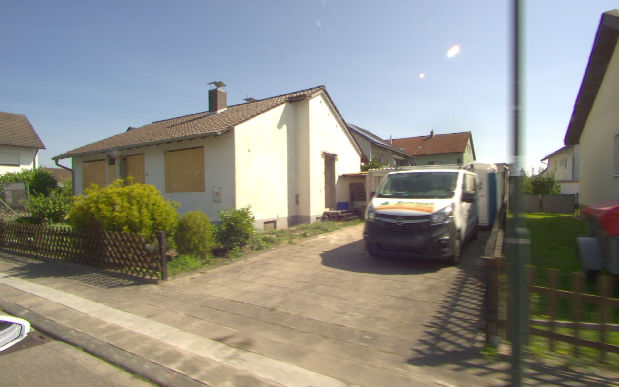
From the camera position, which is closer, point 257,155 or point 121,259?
point 121,259

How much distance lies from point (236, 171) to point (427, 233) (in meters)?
7.15

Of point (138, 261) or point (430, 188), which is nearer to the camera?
point (138, 261)

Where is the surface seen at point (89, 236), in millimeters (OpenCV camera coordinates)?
(-4691, 768, 6741)

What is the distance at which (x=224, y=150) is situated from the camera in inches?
443

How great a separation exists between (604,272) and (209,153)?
1096 centimetres

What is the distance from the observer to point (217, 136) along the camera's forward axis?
1058 centimetres

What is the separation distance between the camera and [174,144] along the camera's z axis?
12661mm

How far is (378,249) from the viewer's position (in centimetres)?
626

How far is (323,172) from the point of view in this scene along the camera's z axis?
48.5 feet

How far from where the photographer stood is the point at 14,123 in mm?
35606

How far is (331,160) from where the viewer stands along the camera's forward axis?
16.0 m

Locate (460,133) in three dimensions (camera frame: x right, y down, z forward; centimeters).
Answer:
(2440, -1020, 5142)

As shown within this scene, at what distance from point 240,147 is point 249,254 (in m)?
4.85

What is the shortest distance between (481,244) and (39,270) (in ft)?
33.6

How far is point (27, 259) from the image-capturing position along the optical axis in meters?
7.54

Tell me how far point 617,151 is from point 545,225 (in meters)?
3.09

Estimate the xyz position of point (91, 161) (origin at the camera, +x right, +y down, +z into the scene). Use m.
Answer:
(-11.95, -1.99, 17.33)

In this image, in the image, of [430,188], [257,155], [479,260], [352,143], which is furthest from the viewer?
[352,143]

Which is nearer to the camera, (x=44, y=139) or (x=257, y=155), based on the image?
(x=257, y=155)

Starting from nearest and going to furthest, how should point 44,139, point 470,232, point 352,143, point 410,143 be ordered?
point 470,232 → point 352,143 → point 44,139 → point 410,143

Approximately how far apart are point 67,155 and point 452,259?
17881 mm

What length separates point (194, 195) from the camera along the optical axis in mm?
12099
